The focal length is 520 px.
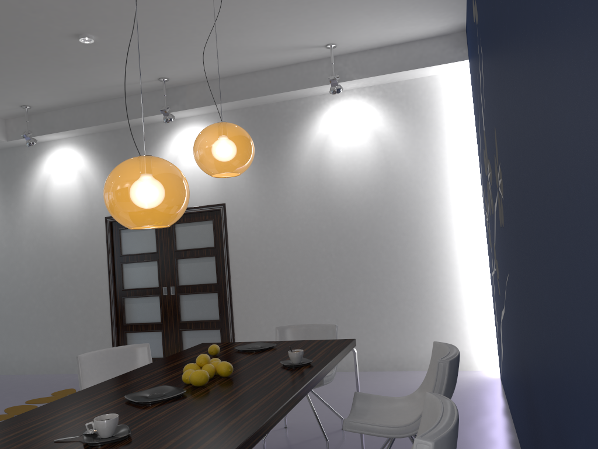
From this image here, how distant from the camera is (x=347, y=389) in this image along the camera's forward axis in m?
5.10

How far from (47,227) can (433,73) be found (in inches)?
214

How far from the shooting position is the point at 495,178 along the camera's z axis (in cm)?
329

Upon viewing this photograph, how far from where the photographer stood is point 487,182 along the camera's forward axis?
4.10 metres

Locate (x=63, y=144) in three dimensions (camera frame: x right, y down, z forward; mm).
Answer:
(-3237, -1106, 7132)

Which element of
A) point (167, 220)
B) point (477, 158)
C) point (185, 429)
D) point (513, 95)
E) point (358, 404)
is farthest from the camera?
point (477, 158)

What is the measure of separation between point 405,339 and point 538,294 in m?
3.97

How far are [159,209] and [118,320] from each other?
5.20 m

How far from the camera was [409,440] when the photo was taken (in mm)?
3641

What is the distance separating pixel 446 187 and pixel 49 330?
5561 mm

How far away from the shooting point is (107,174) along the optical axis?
6906 millimetres

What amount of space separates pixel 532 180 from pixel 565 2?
2.54 ft

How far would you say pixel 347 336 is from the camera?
5.87 m

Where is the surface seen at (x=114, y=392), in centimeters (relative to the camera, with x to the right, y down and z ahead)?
(-87, 79, 244)

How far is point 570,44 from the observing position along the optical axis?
104 centimetres

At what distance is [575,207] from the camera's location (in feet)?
3.73

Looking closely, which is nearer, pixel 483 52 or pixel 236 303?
pixel 483 52

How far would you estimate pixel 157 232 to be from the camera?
667 centimetres

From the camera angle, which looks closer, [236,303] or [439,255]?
[439,255]

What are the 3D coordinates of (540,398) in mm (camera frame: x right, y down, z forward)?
(971, 699, 2083)

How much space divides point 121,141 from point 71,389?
10.3 ft

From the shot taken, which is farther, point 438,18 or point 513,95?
point 438,18

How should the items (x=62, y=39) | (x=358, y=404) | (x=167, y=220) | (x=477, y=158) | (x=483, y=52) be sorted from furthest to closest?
(x=477, y=158)
(x=62, y=39)
(x=483, y=52)
(x=358, y=404)
(x=167, y=220)
